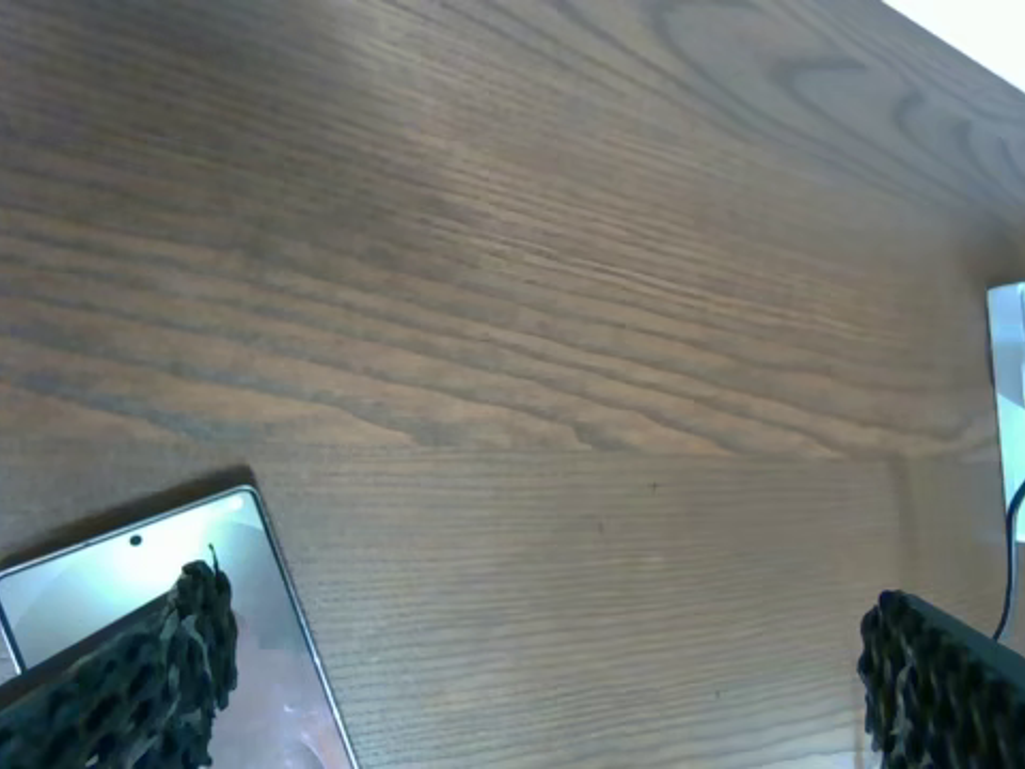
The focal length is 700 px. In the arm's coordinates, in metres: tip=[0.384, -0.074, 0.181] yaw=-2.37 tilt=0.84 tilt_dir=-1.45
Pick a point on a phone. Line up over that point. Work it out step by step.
Phone: pixel (71, 590)
Spot straight below the gripper: (272, 556)
Gap right in the image ≈ -0.056 m
Gap up in the image ≈ -0.009 m
Image right, in the arm's axes = (cos(yaw), sin(yaw)) = (cos(-2.37), sin(-2.37)) = (-0.717, -0.697)
Image up, in the arm's axes = (-sin(yaw), cos(yaw)) = (0.697, -0.717)
Move = gap right * image right + gap up * image up = -0.056 * (-0.717, -0.697) + (-0.009) * (0.697, -0.717) = (0.034, 0.045) m
Goal = tip + move = (0.384, -0.074) + (0.034, 0.045) = (0.418, -0.029) m
Distance to move = sqrt(0.034^2 + 0.045^2) = 0.056 m
Lined up already (within 0.02 m)? 0.056 >= 0.02, so no
